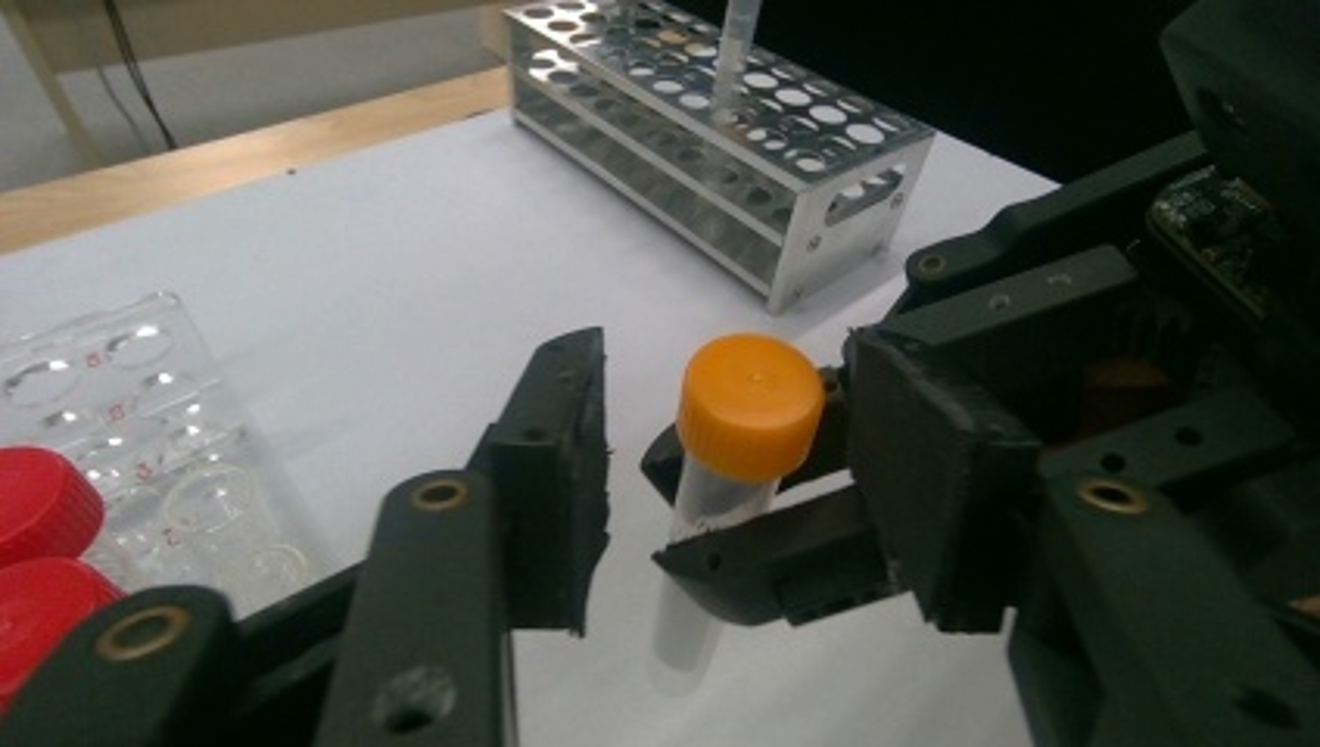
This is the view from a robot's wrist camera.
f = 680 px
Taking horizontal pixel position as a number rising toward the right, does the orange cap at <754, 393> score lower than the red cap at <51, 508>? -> No
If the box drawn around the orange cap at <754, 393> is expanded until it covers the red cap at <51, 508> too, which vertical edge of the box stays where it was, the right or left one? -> Right
